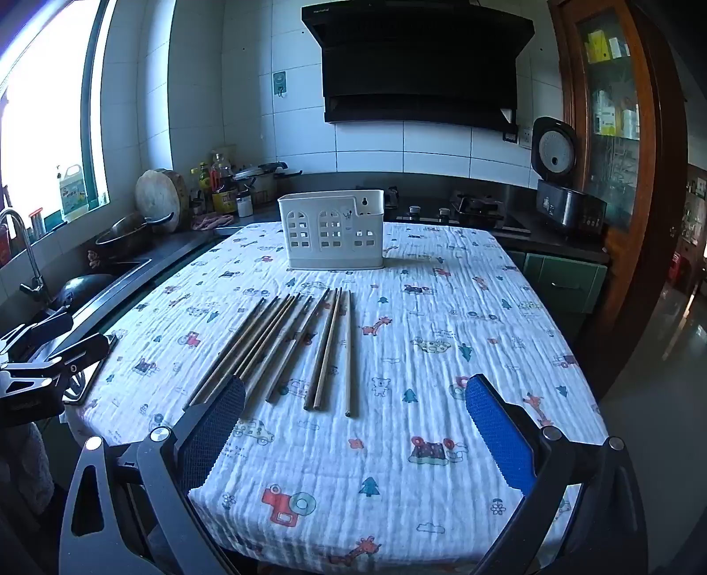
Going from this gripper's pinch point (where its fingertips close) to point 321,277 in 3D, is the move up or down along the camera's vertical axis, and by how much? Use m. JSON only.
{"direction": "up", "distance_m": 0.080}

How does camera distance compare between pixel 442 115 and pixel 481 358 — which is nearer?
pixel 481 358

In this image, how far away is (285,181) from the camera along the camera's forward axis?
4.262 ft

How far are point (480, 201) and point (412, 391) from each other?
96.2 centimetres

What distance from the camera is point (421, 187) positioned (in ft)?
3.917

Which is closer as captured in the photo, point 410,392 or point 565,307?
point 410,392

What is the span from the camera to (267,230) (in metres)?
0.788

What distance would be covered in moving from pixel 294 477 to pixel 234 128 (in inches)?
63.27

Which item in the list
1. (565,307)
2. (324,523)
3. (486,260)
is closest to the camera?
(324,523)

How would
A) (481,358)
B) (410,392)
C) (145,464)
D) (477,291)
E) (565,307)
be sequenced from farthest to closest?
(565,307) > (477,291) > (481,358) > (410,392) > (145,464)

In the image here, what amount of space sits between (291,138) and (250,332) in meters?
1.218

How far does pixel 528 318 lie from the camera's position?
367mm

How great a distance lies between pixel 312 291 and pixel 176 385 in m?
0.264

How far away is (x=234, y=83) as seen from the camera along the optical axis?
1.033 meters

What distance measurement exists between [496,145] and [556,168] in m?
0.314

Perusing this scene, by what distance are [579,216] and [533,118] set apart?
0.599 meters

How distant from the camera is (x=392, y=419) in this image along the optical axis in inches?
9.55

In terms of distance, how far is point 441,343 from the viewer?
33.3 centimetres

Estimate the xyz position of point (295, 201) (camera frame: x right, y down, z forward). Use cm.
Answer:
(-10.2, -17.9, 46.1)

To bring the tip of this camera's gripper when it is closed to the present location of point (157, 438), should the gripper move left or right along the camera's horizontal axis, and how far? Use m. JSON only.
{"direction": "left", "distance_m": 0.060}

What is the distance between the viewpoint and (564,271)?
72.8 centimetres

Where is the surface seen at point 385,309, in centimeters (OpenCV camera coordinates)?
(4.9, 1.2, 40.4)

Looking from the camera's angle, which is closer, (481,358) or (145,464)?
(145,464)

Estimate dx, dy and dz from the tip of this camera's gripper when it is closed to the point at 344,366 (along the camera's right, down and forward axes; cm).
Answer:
(-1.0, 3.8, 17.9)

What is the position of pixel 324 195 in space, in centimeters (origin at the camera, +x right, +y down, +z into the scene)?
(-5.5, -20.9, 50.7)

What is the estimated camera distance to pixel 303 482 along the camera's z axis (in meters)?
0.188

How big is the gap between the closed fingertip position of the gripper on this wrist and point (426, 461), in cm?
13.9
